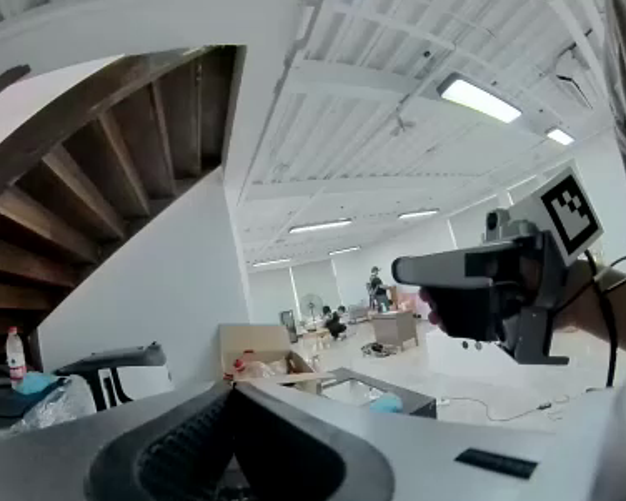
Question: Of the spot at (353, 213) and the wooden staircase at (87, 215), which lies nearer to the camera? Tell me briefly.
Answer: The wooden staircase at (87, 215), I think.

Question: Is the spot at (258, 99) nearer to the camera than the spot at (422, 59), or the other way round? Answer in a sentence.
Answer: Pretty sure it's the spot at (258, 99).

Question: What distance is the spot at (227, 328) from the camera at? I need it in m. Tell me briefly.
Answer: Close to 1.86 meters.

